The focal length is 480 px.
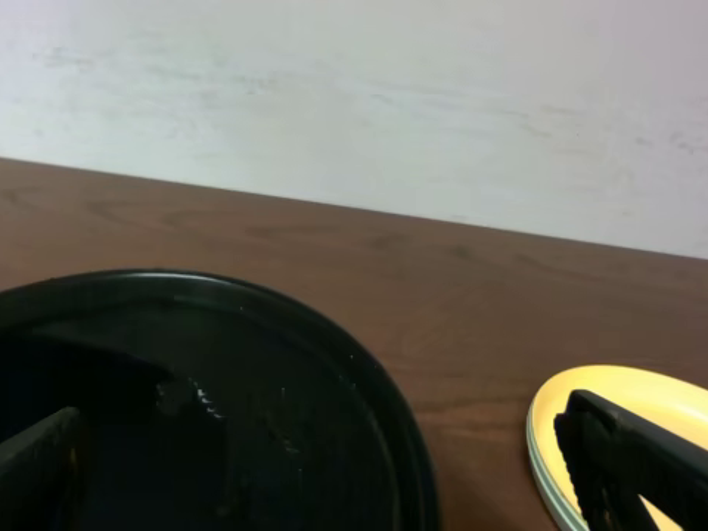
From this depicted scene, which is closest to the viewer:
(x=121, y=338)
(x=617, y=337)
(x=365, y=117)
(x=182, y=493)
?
(x=182, y=493)

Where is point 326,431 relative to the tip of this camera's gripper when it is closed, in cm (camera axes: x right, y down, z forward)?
(-0.9, 6.9, 20.2)

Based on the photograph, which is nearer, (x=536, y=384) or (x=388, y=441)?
(x=388, y=441)

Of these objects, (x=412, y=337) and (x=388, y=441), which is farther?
(x=412, y=337)

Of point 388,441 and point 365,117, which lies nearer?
point 388,441

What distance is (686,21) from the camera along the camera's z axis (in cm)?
50.0

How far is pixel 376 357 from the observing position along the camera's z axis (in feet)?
1.213

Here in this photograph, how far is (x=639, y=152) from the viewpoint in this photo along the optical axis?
560 millimetres

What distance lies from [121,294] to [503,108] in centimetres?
43.7

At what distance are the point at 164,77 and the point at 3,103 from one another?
230mm

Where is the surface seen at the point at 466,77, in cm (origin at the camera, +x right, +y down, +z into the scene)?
(12.0, -20.3, 52.8)

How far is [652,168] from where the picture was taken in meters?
0.568

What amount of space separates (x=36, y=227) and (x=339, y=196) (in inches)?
13.49

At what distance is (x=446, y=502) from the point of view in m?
0.272

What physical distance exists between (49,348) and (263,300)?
159 mm

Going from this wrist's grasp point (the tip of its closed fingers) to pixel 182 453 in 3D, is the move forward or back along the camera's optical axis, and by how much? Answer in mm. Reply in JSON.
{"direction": "forward", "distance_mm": 174}

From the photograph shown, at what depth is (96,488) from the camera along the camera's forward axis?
0.796 ft

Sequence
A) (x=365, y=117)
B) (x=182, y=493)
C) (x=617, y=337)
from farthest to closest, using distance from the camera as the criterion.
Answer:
1. (x=365, y=117)
2. (x=617, y=337)
3. (x=182, y=493)

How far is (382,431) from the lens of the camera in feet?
0.984

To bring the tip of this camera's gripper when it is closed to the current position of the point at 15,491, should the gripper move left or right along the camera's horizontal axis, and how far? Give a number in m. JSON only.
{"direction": "left", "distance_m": 0.043}

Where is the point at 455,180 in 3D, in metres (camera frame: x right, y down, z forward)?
(0.119, -0.101, 0.584)

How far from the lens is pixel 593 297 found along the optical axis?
493mm

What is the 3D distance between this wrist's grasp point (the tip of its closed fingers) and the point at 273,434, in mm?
212

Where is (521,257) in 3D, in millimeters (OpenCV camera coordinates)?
(183, -9, 547)

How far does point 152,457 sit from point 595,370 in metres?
0.298

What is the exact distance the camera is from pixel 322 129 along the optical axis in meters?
0.561

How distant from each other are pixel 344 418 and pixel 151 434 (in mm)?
119
